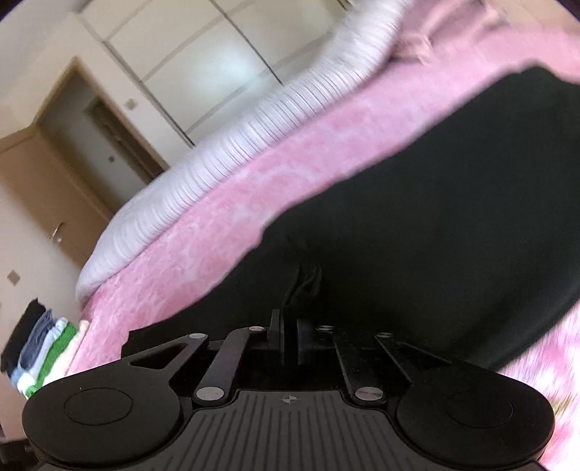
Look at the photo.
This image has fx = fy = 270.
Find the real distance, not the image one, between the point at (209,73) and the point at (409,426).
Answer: 2.31 m
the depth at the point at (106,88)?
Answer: 1.57 m
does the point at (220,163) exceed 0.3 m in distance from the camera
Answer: yes
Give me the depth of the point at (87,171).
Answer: 2.81 m
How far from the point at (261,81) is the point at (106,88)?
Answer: 1.34 m
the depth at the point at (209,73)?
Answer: 1.73 m
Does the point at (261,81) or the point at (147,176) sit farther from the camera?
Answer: the point at (147,176)
